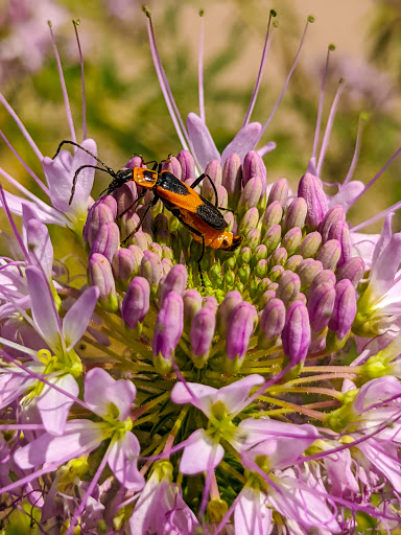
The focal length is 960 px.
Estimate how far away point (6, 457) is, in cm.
8.2
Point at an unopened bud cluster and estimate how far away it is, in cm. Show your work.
Position in the image: (239, 282)
Edge pixels: (89, 261), (360, 278)
Apparent span = √((360 - 89)² + (278 - 261)²) = 272 px
Physical span ≈ 2.4 cm
Distance from the camera = focal length · physical span / apparent span = 960 · 2.4 / 272 = 8.5 cm
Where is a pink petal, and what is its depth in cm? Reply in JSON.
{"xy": [61, 445], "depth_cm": 7.5}
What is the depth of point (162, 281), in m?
0.082
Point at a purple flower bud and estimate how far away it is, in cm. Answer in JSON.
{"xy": [168, 330], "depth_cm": 7.7}
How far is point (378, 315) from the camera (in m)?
0.086
